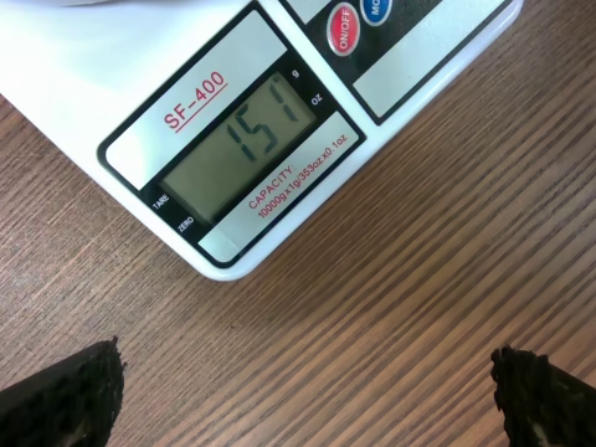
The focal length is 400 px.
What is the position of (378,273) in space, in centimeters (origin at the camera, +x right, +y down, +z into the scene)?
(3.3, 2.1, 16.4)

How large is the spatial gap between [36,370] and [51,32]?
121 mm

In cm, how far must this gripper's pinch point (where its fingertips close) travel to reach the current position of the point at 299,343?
7.3

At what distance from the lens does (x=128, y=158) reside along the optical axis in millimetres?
126

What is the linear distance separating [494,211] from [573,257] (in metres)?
0.045

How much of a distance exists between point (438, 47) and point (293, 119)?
0.183 feet

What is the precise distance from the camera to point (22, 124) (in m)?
0.143

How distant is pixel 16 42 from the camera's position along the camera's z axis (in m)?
0.116

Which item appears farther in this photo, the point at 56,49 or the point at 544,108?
the point at 544,108

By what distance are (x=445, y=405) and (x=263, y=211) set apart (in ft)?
0.402

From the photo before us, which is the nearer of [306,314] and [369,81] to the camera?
[369,81]

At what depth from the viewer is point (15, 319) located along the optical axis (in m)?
0.154

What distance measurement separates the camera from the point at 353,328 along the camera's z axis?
16.7cm

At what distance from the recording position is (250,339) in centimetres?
16.4

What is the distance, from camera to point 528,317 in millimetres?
174

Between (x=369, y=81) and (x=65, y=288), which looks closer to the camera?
(x=369, y=81)

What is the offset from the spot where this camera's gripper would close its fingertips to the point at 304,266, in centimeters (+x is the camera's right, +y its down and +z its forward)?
(-0.1, -1.7, 6.6)

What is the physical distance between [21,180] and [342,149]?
11.3 cm

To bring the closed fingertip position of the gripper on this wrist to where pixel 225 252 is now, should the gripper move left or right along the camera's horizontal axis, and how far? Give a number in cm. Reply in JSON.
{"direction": "left", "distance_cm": 2.9}

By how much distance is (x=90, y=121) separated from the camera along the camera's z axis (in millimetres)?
122

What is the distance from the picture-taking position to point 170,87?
0.123 m

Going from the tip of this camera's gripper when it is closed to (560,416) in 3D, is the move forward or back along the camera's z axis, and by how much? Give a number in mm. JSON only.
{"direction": "back", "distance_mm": 22}

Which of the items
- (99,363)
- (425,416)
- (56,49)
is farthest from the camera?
(425,416)

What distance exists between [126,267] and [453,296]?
133 mm

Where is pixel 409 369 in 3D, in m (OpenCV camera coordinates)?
(0.049, 0.064, 0.173)

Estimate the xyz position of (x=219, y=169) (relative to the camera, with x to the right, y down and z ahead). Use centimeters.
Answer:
(-2.5, -1.7, 13.2)

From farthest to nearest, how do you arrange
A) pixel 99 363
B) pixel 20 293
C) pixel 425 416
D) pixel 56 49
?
pixel 425 416
pixel 20 293
pixel 56 49
pixel 99 363
